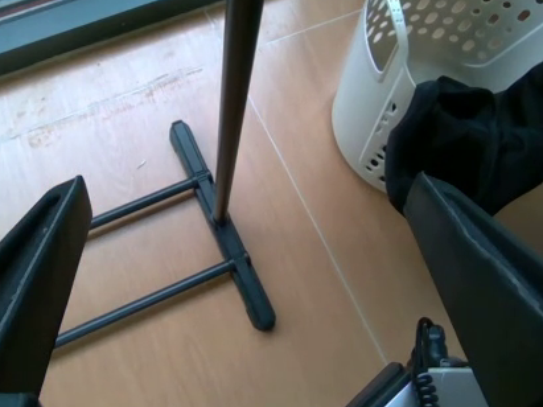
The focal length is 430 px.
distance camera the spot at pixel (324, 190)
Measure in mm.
about 817 mm

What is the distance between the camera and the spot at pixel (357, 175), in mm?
about 834 mm

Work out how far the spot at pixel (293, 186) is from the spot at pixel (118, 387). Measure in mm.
about 456 mm

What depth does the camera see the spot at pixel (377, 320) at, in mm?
about 743 mm

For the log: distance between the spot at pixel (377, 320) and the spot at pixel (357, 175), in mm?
about 266 mm

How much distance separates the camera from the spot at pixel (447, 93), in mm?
about 510 mm

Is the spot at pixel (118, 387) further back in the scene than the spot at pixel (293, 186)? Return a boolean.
false

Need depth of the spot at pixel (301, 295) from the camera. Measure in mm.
about 743 mm

